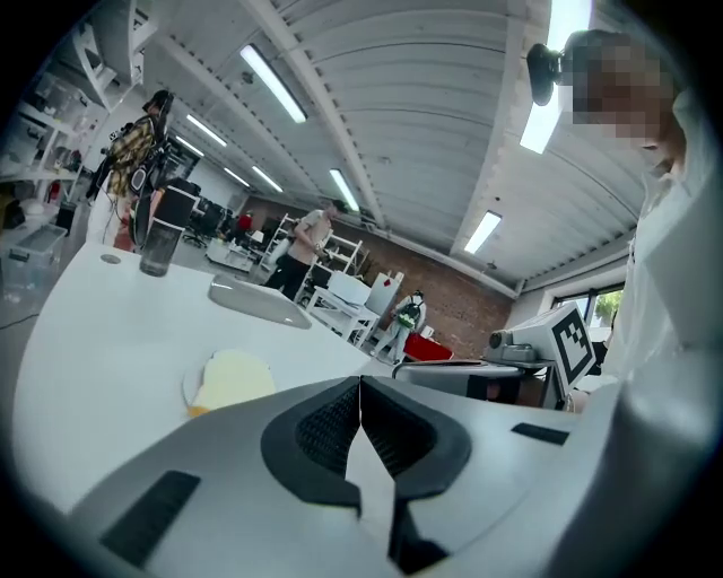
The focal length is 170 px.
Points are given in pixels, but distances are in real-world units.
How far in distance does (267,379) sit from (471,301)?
439.7 centimetres

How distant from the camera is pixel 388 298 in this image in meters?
3.683

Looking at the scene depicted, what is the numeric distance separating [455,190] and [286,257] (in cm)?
254.2

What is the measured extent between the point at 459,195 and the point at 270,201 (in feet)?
19.964

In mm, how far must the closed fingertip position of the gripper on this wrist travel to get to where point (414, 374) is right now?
55

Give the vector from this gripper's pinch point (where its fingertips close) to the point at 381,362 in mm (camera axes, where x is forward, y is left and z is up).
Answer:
(2787, -377, -1244)

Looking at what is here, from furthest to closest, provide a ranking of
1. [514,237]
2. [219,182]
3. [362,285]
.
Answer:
[219,182]
[514,237]
[362,285]

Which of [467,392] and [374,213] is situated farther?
[374,213]

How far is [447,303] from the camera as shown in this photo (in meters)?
3.785

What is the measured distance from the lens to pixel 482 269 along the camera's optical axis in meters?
3.605

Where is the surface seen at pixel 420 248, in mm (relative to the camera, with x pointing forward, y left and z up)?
(3912, -1465, 991)

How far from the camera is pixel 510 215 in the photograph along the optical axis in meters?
1.857

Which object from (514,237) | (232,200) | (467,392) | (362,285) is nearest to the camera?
(467,392)

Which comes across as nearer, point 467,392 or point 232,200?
point 467,392

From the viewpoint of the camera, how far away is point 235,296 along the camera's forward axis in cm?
49.6

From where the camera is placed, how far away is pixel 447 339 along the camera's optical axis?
142.34 inches

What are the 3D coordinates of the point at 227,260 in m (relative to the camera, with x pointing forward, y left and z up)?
(3.170, 2.872, 0.655)

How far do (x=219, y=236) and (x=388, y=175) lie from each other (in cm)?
356.0

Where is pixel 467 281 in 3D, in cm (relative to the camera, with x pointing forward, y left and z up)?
(374.2, -259.6, 20.6)

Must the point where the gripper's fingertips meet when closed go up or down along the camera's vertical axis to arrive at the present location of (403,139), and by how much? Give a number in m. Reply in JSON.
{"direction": "up", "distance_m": 2.000}

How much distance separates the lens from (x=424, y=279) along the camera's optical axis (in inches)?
159.84

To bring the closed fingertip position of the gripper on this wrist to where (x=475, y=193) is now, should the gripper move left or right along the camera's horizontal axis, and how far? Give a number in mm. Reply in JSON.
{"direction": "right", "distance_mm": 1417}

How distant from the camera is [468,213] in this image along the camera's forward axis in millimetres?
2134

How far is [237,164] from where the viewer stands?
422.0 cm

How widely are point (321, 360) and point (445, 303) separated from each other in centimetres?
398.4

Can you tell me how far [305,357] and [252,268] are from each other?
5020 millimetres
